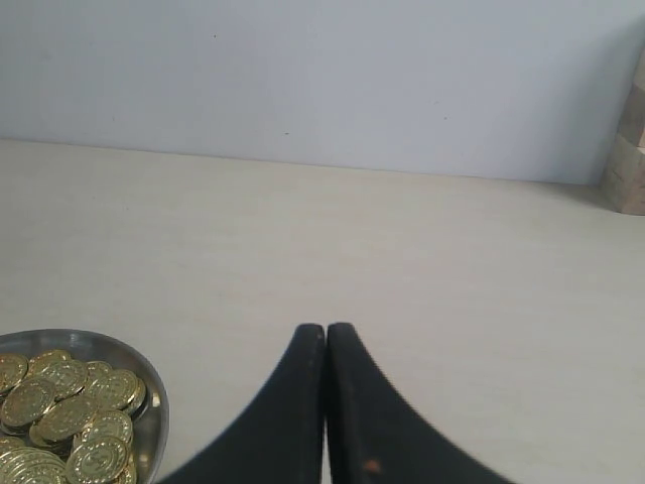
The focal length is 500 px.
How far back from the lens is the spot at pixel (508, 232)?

It's about 60.3 cm away.

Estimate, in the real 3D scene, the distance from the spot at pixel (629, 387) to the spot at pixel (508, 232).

That's roughly 24.0 cm.

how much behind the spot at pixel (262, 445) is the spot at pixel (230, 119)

By about 64.8 cm.

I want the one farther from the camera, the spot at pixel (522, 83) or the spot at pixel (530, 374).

I'd go with the spot at pixel (522, 83).

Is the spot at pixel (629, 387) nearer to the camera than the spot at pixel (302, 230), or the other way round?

The spot at pixel (629, 387), by the look of it.

